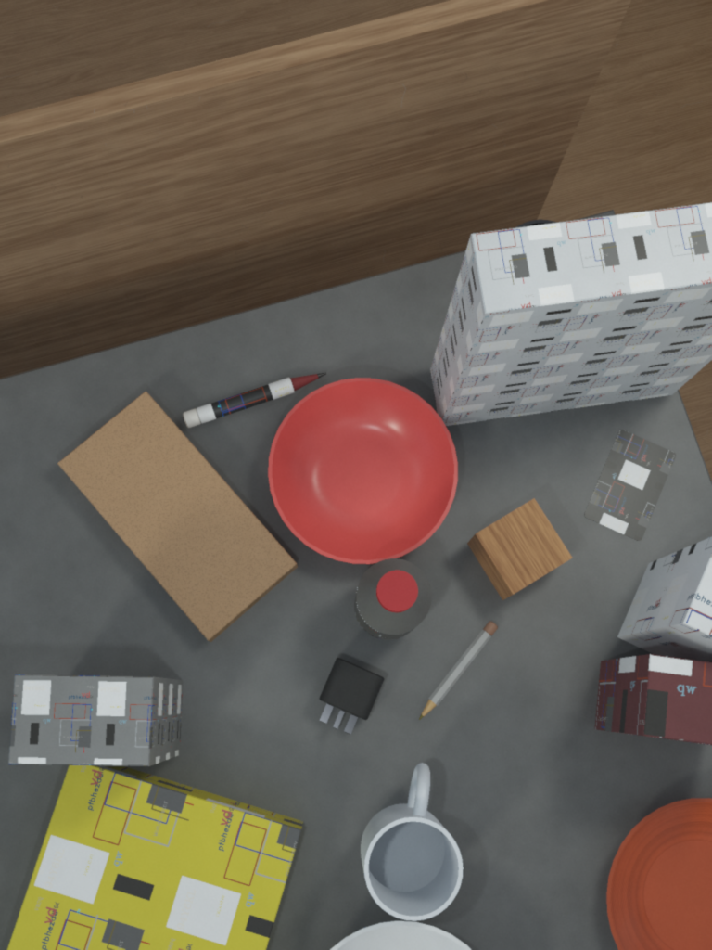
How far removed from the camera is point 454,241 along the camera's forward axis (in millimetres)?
1317

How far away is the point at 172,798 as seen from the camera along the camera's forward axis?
882 mm

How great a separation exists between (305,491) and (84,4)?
1127 millimetres

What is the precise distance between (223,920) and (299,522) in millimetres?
316

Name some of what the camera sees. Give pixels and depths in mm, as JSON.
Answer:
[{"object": "box", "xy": [656, 698], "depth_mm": 812}]

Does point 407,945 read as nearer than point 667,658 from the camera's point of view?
No

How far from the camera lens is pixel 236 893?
87.0 cm

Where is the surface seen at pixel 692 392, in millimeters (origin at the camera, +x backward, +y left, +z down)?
(-1655, -487, -119)

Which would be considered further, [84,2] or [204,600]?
[84,2]

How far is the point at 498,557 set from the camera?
926 mm

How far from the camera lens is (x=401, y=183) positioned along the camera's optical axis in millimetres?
1118

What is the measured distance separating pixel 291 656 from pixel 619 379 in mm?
355

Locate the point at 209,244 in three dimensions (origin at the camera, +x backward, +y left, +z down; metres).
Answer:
(-1.124, 0.143, -0.226)

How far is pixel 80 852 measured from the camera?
2.864ft

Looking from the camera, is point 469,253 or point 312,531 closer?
point 469,253

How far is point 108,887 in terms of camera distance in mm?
868

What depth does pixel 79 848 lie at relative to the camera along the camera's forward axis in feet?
2.87
